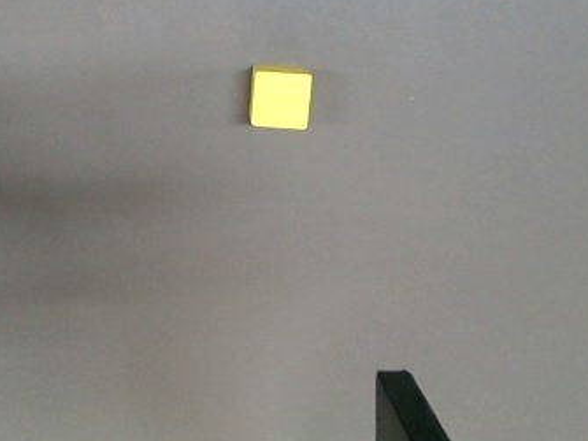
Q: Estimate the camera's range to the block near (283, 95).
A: 60.0 centimetres.
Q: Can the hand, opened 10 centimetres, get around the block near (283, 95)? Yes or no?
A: Yes.
